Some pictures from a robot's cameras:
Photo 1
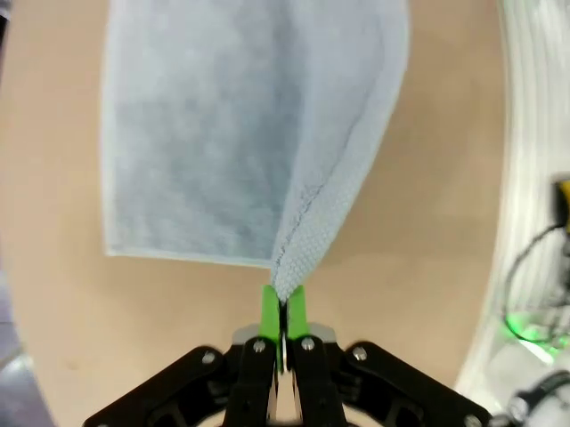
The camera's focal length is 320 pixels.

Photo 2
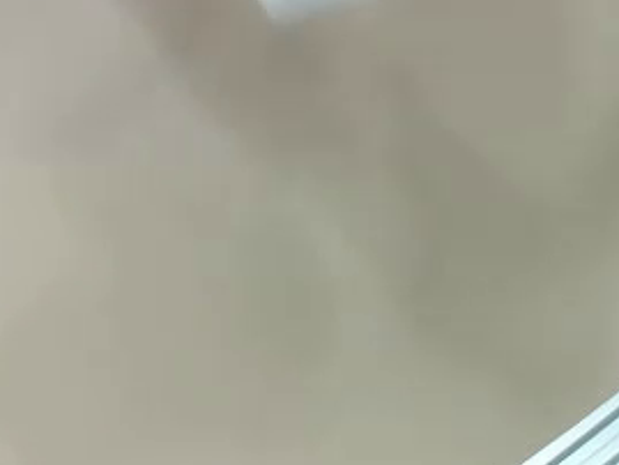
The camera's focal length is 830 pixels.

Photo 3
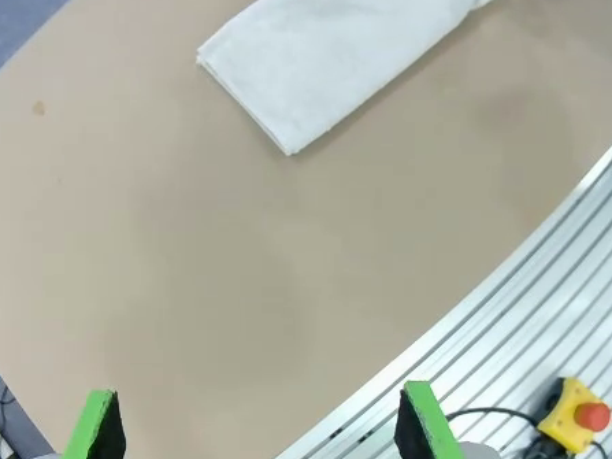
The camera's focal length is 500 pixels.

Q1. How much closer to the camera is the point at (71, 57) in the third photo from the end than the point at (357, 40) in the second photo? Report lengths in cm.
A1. 25.2 cm

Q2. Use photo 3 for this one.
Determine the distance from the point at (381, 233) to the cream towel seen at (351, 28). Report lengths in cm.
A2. 23.3 cm

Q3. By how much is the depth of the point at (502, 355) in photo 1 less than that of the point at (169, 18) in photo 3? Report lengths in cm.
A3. 12.2 cm

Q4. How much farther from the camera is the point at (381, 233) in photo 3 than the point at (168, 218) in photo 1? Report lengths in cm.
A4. 21.9 cm

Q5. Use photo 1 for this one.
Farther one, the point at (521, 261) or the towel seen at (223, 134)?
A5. The point at (521, 261)

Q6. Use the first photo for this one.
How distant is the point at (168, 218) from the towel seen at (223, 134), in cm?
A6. 9.3 cm

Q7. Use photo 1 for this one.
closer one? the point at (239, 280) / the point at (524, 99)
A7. The point at (239, 280)

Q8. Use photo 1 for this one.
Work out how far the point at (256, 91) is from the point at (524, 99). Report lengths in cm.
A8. 40.6 cm

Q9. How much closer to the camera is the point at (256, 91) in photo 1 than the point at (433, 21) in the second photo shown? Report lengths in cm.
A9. 24.8 cm

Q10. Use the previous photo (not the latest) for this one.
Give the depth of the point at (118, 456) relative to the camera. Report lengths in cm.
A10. 50.9 cm

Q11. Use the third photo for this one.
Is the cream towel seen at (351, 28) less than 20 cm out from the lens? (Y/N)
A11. N

